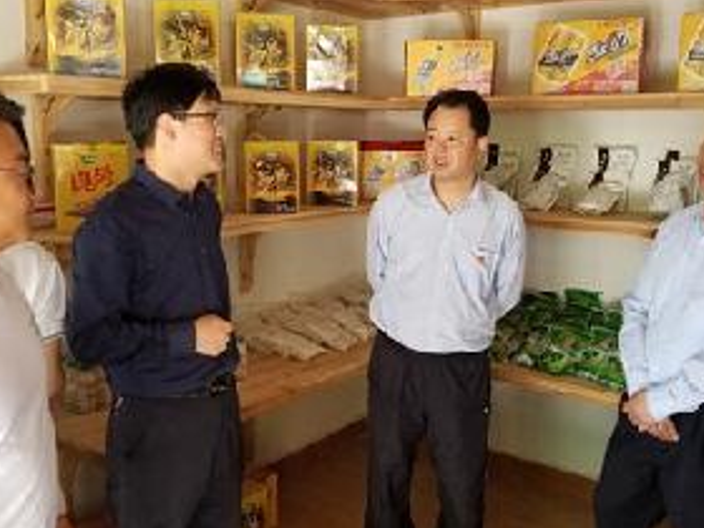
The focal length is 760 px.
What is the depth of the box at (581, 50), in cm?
301.3
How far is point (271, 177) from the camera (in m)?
3.097
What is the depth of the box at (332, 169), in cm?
344.2
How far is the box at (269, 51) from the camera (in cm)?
298.3
